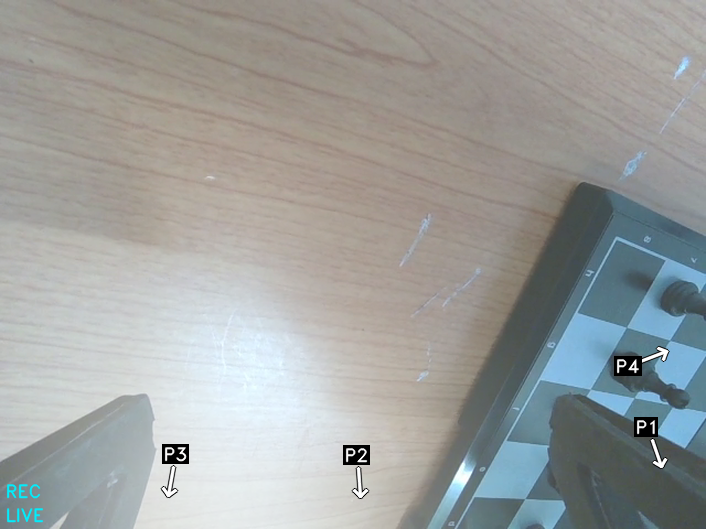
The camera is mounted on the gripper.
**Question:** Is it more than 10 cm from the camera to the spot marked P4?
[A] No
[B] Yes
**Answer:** [B]

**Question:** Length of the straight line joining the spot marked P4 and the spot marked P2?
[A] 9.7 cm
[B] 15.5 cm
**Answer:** [B]

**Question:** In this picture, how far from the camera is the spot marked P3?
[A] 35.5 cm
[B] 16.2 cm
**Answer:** [B]

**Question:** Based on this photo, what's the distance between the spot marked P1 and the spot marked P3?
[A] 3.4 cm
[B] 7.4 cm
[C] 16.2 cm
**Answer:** [C]

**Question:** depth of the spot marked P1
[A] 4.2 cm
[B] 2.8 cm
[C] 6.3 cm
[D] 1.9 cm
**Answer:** [C]

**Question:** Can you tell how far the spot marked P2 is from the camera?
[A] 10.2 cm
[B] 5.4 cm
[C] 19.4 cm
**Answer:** [C]

